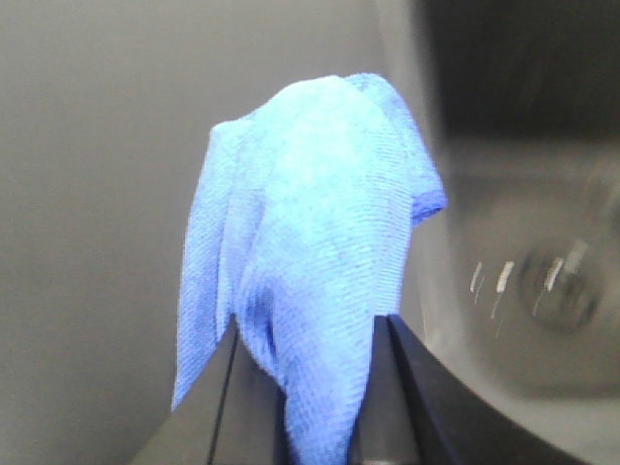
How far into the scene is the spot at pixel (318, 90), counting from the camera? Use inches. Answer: Depth: 5 inches.
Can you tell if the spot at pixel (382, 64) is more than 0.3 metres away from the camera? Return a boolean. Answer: true
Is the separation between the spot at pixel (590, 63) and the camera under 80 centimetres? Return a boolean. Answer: true
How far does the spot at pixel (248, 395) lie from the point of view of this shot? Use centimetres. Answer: Roughly 9 centimetres from the viewpoint.
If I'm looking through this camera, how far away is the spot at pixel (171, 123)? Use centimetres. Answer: Estimated at 35 centimetres.
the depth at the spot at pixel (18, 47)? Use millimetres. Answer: Looks like 381 millimetres.
